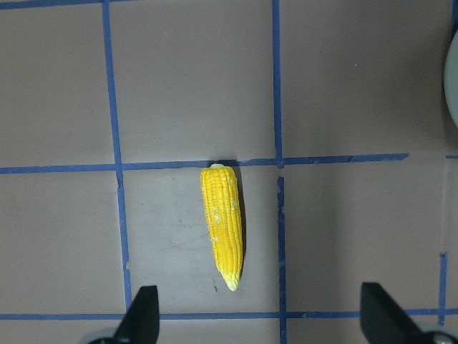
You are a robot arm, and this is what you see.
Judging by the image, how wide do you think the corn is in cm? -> approx. 4.6 cm
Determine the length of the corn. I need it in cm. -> approx. 18.6 cm
